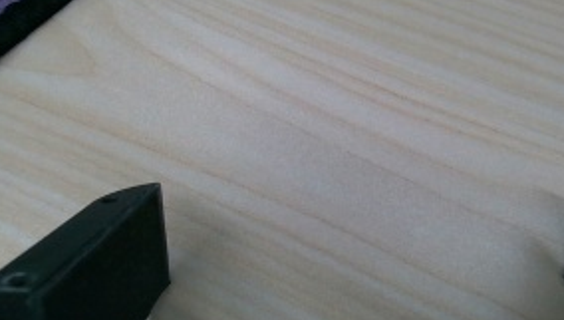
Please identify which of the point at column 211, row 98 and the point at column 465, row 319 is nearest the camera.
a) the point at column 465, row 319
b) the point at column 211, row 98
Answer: a
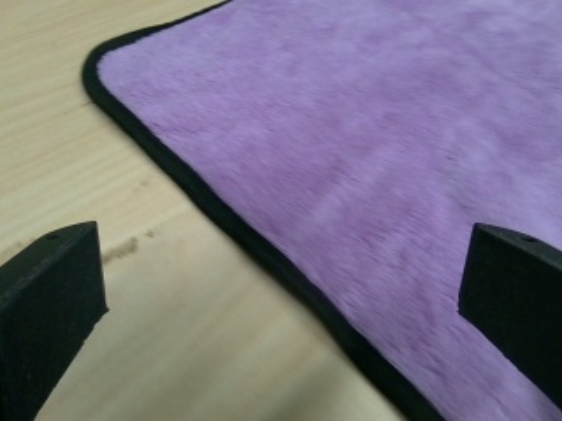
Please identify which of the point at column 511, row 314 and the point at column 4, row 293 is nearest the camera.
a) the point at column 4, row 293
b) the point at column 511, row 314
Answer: a
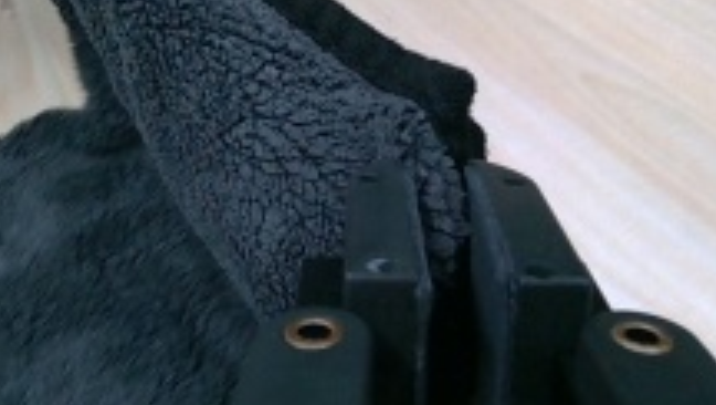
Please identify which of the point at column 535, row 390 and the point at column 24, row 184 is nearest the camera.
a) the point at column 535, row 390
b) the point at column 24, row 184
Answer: a
